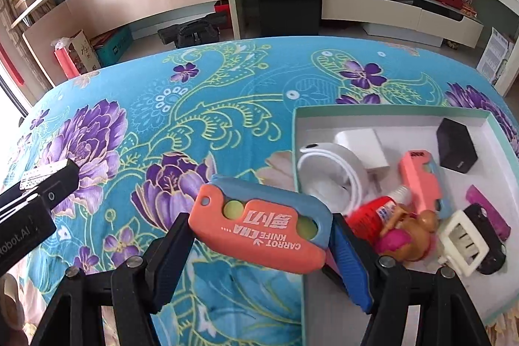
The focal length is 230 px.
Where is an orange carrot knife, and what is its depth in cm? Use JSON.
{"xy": [259, 229], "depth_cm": 10.0}
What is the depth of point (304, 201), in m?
0.106
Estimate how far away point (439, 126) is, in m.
0.199
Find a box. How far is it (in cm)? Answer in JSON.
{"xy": [389, 116], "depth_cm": 21.1}
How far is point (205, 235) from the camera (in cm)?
10.0
